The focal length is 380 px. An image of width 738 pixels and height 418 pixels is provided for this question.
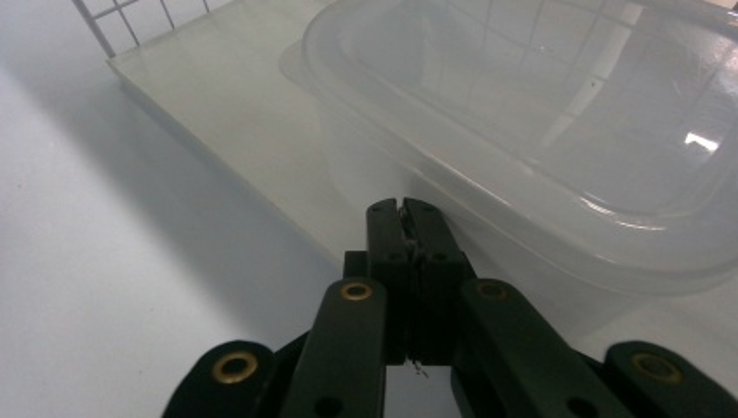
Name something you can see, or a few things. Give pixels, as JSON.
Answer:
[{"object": "clear plastic container", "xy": [557, 148]}]

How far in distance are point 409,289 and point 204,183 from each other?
0.14m

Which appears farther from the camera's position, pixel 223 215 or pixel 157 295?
pixel 223 215

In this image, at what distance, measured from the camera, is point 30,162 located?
19.1 centimetres

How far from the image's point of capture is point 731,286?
0.448ft

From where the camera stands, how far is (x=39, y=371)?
136 mm

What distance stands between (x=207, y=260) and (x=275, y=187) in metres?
0.04

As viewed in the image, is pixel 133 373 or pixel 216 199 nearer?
pixel 133 373

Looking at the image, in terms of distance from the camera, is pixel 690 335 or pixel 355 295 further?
pixel 690 335

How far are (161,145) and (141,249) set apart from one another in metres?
0.06

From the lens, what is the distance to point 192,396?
5.1 cm

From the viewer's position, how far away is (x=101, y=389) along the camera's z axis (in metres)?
0.13

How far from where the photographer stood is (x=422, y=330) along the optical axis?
77mm

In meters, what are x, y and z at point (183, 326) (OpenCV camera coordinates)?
(-0.071, 0.045, 0.145)

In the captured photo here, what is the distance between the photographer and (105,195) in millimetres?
179

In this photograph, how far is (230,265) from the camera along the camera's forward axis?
15.9cm

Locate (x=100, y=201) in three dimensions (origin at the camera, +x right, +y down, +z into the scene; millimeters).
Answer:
(-127, -3, 177)

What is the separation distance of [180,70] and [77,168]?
2.85 inches
